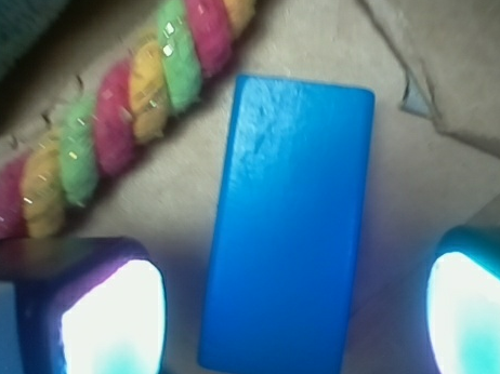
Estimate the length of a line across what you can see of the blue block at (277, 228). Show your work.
True size ≈ 3.2 cm
Opposite edges: (217, 221), (357, 239)
Size in the image = √((357 - 217)² + (239 - 221)²) = 141 px
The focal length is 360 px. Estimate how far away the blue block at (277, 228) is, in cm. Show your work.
Distance from the camera = focal length × true size / size in the image = 360 × 3.2 / 141 = 8.2 cm
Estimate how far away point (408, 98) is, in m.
0.09
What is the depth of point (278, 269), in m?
0.08
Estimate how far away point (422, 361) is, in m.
0.09
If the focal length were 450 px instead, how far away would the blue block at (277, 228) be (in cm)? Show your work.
Distance from the camera = focal length × true size / size in the image = 450 × 3.2 / 141 = 10.2 cm
